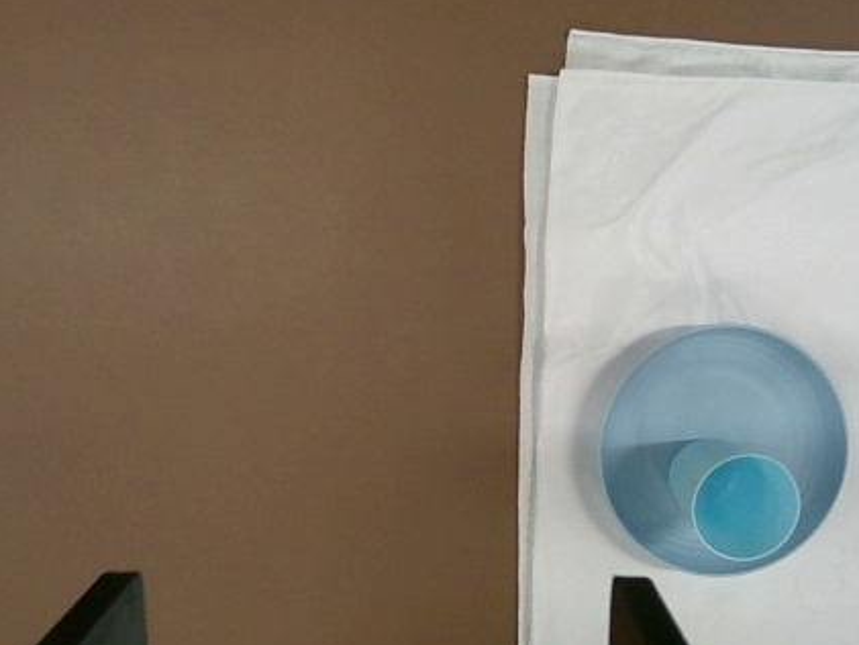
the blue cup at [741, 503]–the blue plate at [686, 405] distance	8 centimeters
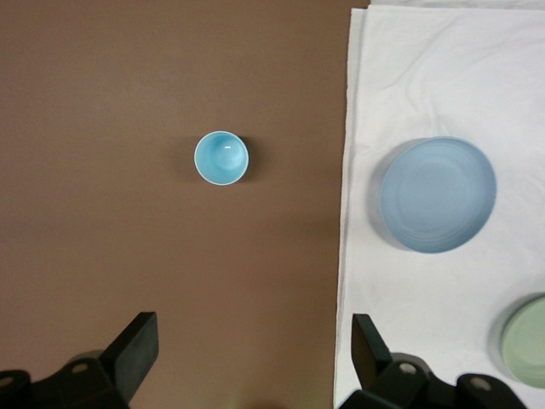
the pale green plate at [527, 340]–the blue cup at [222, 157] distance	67 centimeters
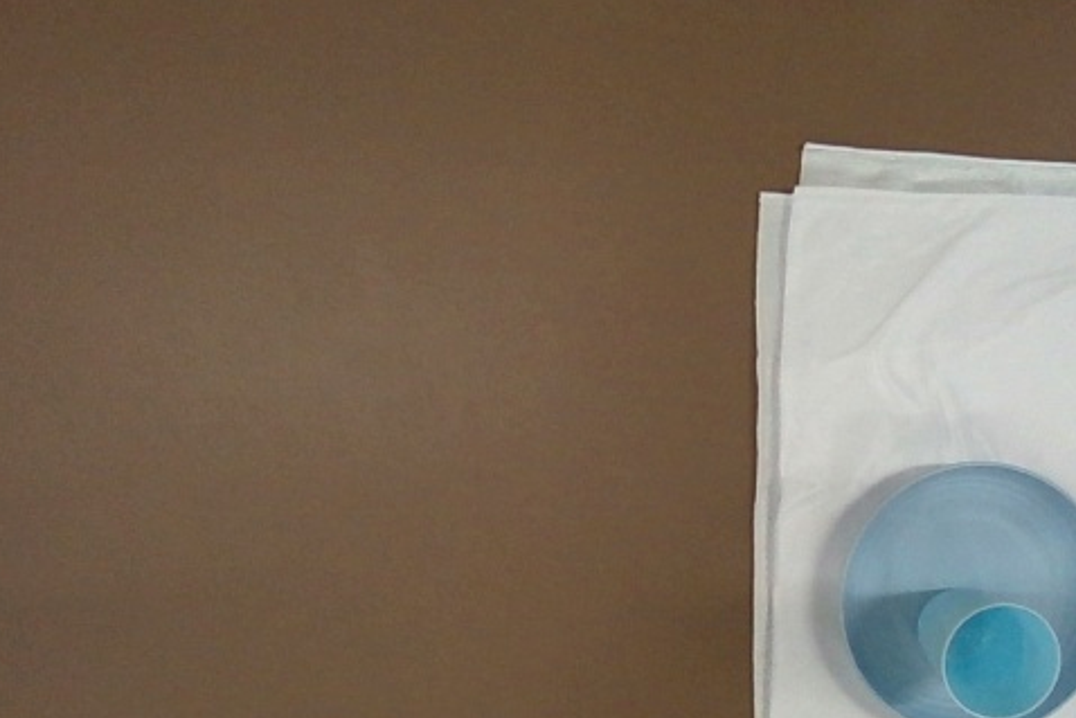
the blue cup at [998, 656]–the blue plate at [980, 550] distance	8 centimeters
